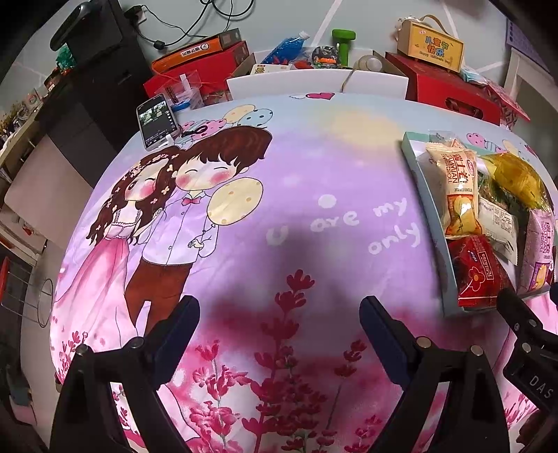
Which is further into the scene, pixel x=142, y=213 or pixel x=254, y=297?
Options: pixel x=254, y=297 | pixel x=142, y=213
pixel x=142, y=213
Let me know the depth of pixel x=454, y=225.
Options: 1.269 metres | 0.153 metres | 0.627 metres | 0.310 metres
0.153 metres
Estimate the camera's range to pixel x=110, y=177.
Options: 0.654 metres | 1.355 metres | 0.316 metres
0.316 metres
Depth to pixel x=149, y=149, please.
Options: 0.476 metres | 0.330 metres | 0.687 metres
0.330 metres
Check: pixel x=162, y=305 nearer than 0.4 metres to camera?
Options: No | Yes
Yes
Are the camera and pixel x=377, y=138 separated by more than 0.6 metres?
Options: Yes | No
No
